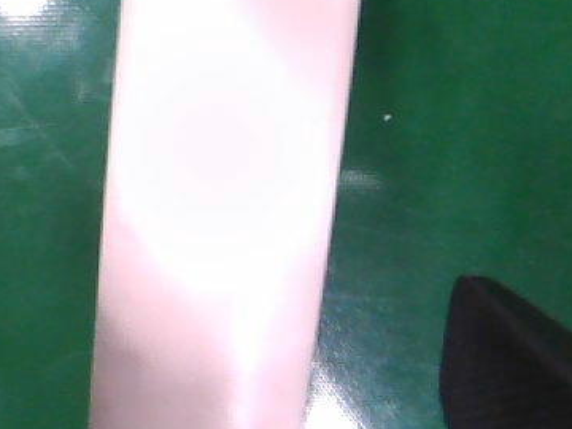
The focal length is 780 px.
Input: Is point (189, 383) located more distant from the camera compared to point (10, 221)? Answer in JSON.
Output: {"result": false}
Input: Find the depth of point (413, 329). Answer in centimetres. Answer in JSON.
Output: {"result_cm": 20.1}
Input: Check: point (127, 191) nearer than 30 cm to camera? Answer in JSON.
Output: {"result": true}
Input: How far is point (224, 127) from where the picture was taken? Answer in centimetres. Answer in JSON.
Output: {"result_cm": 12.5}
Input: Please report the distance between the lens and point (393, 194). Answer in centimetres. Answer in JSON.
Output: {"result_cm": 19.0}
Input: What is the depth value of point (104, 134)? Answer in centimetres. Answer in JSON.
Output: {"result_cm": 18.0}
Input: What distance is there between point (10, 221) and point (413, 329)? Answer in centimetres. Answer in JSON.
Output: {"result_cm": 10.2}
